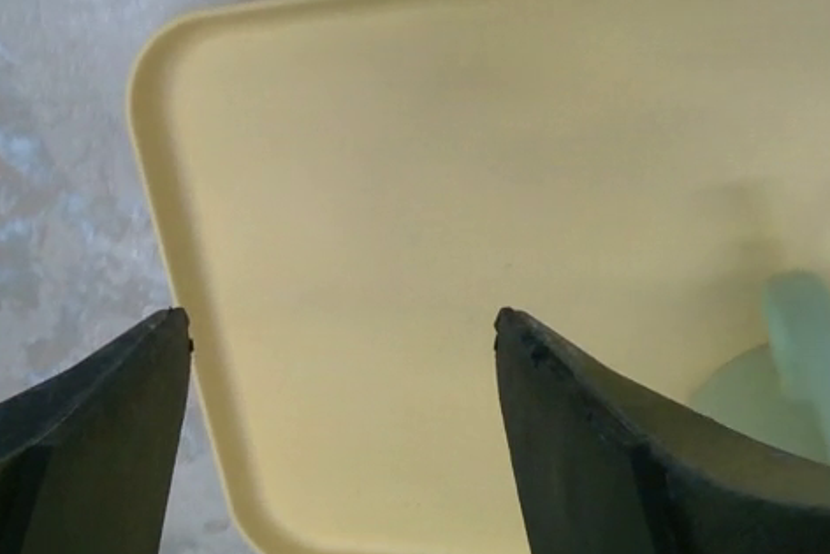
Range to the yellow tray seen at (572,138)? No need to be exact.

about 22 cm

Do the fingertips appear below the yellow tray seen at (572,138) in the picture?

yes

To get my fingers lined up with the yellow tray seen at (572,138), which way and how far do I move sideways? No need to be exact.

right by 7 cm

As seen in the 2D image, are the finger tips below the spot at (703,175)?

yes

